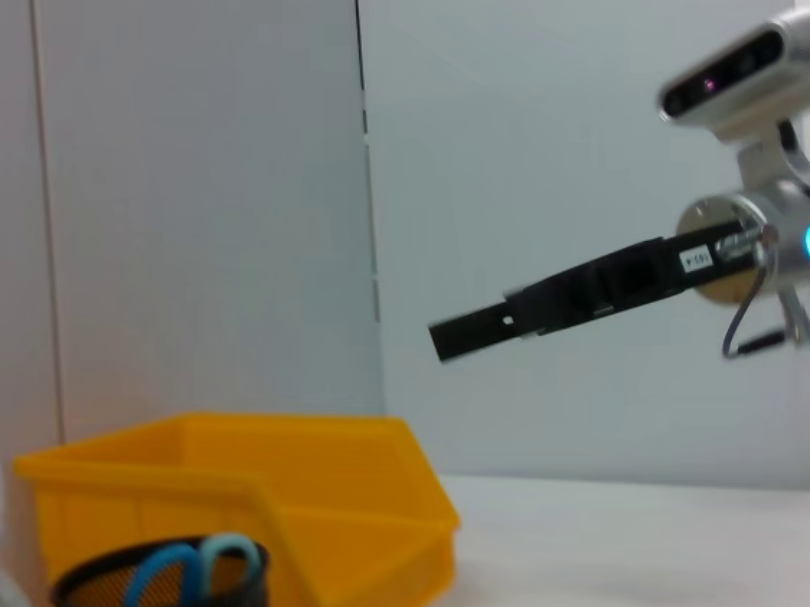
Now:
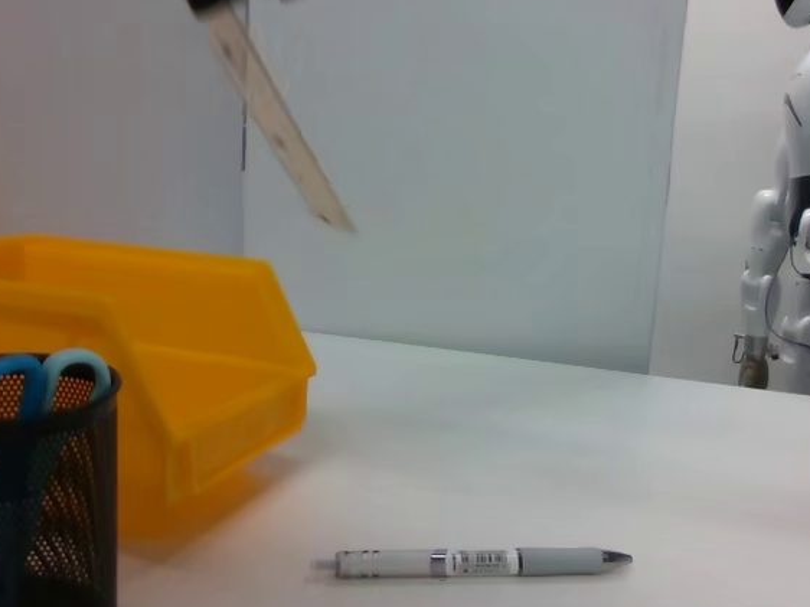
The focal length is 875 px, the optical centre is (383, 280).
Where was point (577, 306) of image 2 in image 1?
[730, 424]
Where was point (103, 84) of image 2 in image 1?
[241, 265]
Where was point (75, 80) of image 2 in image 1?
[216, 265]
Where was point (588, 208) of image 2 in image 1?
[725, 321]
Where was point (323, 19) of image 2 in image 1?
[435, 173]
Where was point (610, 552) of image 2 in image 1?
out of view
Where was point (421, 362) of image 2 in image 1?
[572, 498]
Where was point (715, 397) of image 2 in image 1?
out of view
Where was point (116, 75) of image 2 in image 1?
[251, 255]
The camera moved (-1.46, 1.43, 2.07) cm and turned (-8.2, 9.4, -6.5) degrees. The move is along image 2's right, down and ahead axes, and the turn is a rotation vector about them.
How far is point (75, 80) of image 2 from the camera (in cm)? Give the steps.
Same point in image 1: (216, 265)
Lens distortion: small
With the camera's turn undone = (216, 265) rotated by (8.2, -9.4, 6.5) degrees = (68, 106)
Disparity in y = 106 - 80 = 26 px
Pixels from centre = 106 - 280 = -174 px
Depth = (focal length * move down - pixels from centre * move ahead) / disparity = (875 * 1.43 - (-174) * 2.07) / 26 = (1251.25 - (-360.18)) / 26 = 1611.43 / 26 = 62.0 cm
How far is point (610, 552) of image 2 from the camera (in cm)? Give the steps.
Same point in image 1: out of view, so can't triangulate
Depth by eye: about 41.7 cm
